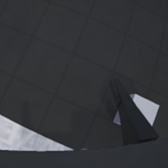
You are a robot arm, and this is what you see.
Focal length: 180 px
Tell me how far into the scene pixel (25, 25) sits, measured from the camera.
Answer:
8.7 inches
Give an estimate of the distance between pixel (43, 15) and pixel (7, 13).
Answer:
2.0 inches
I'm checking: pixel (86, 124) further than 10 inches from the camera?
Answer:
no
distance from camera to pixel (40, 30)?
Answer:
8.8 inches
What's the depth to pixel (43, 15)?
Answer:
8.9 inches
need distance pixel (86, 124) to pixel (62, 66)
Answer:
3.0 inches
